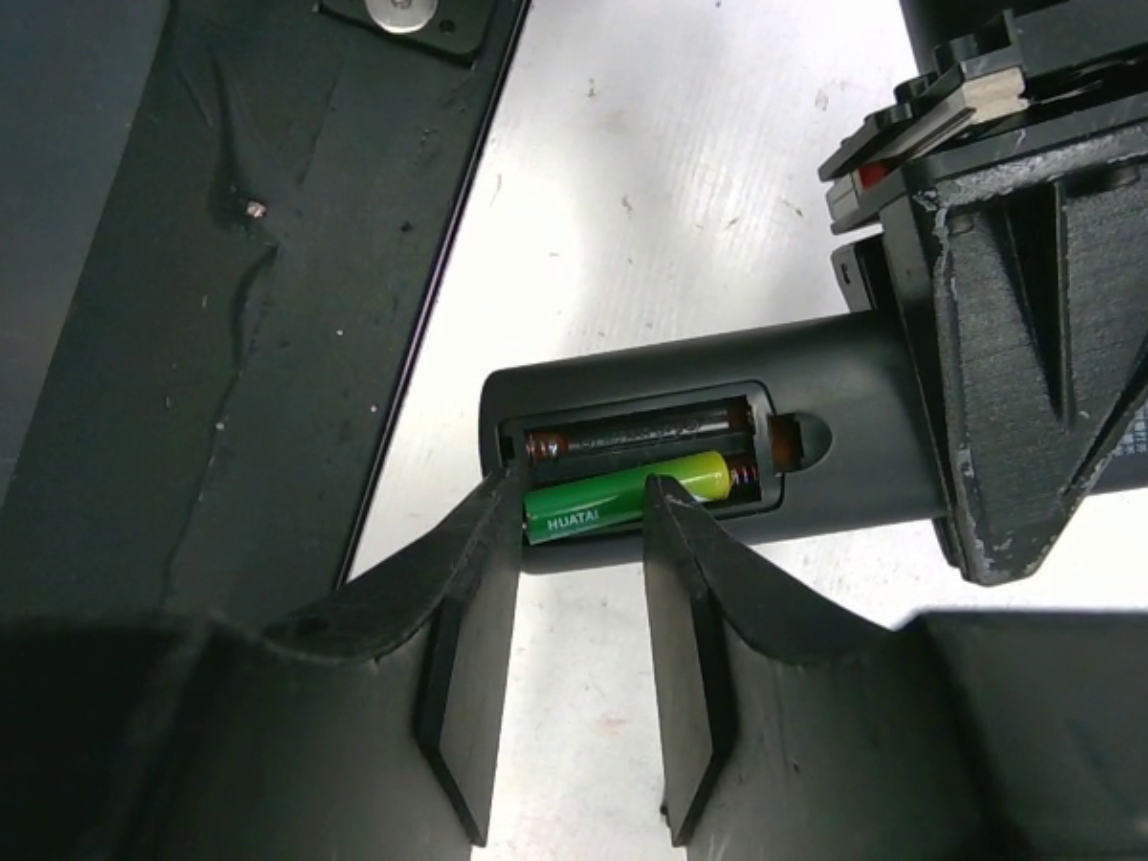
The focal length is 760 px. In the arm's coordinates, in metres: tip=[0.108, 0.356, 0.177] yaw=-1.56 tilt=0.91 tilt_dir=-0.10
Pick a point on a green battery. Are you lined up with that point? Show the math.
Green battery: at (596, 502)
Spot straight below the gripper: (579, 493)
Error right in the picture: about 0.003 m
Error up in the picture: about -0.001 m
Picture right, in the arm's axes = (cos(yaw), sin(yaw)) = (cos(-1.56), sin(-1.56)) = (0.011, -1.000)
Picture up, in the arm's axes = (-sin(yaw), cos(yaw)) = (1.000, 0.011)
Move = error right * picture right + error up * picture up = 0.003 * (0.011, -1.000) + (-0.001) * (1.000, 0.011) = (-0.001, -0.003) m
Target = tip + move = (0.108, 0.356) + (-0.001, -0.003) = (0.107, 0.353) m
Length of the move = sqrt((-0.001)^2 + (-0.003)^2) = 0.003 m
Lined up (within 0.02 m)? 0.003 < 0.02, so yes
